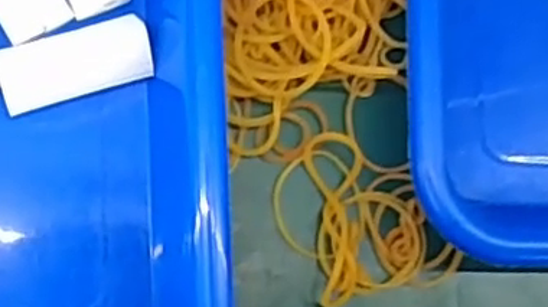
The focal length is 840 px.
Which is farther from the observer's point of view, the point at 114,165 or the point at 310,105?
the point at 310,105

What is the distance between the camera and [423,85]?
26.0 cm

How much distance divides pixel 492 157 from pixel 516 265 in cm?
4.4

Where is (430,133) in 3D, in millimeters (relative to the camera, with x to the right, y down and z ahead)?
(47, -6, 260)

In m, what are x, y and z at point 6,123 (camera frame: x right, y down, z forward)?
(-0.080, -0.009, 0.246)

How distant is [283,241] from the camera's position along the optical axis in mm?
271

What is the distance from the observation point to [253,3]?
26.6cm

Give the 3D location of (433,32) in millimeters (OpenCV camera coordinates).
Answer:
(49, -37, 263)

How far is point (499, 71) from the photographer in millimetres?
292

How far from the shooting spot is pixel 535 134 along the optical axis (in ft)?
0.960

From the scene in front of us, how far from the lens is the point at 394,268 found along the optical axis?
0.903 ft

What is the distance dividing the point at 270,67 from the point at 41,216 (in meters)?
0.087

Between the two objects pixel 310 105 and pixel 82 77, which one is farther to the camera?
pixel 310 105

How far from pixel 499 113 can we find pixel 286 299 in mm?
96

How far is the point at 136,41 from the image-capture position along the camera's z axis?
0.252 metres

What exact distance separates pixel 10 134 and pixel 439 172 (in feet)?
0.424

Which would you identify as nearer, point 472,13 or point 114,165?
point 114,165

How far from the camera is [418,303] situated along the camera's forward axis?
278mm

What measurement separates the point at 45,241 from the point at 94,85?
0.160 feet

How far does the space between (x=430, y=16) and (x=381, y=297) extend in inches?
3.56

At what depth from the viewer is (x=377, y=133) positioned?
28.6 cm
